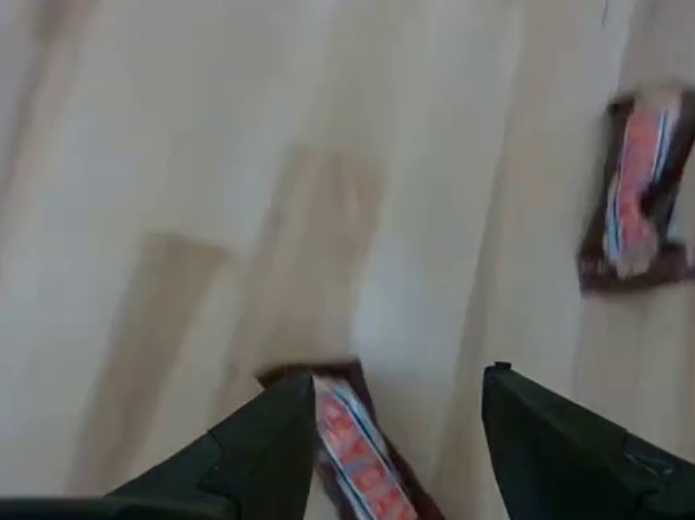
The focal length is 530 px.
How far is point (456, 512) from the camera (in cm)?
20.2
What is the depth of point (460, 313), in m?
0.211
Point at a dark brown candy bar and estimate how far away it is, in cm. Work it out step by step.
Position in the image: (634, 260)
Edge pixels: (637, 289), (655, 87)
Apparent size = sqrt((655 - 637)**2 + (289 - 87)**2) = 203 px
True size ~ 8.1 cm
Distance from the camera = focal length * true size / apparent size = 530 * 8.1 / 203 = 21.1 cm
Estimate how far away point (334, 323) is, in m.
0.206
